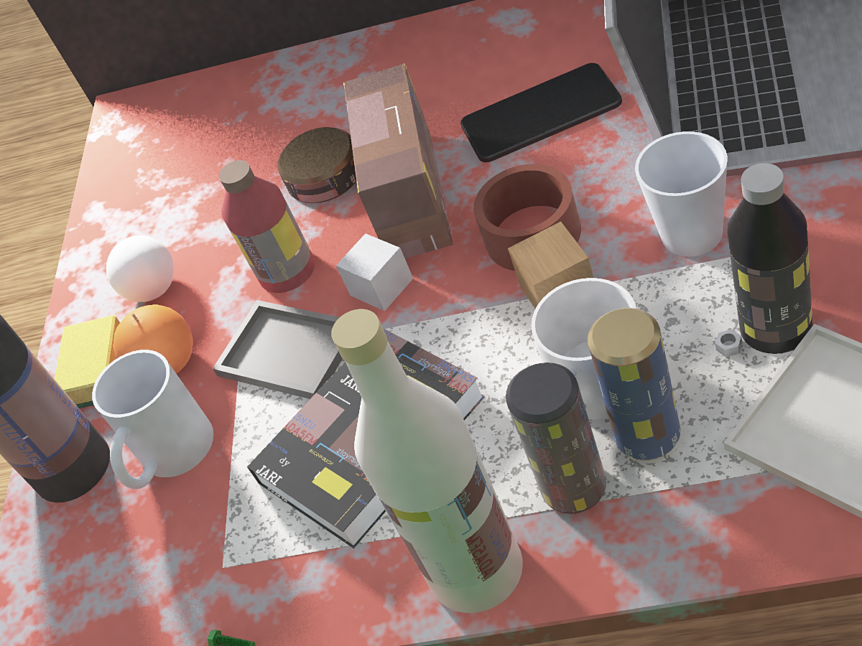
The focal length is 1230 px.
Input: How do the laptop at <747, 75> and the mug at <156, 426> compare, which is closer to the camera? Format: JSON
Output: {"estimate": "mug"}
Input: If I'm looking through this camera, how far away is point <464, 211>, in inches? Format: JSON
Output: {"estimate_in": 48}
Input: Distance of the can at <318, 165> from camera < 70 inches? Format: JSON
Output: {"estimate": true}
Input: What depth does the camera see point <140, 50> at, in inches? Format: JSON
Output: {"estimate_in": 58}
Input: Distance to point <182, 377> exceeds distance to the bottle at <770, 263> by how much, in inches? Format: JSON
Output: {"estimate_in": 10}
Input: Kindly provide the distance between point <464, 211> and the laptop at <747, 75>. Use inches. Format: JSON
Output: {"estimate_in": 12}
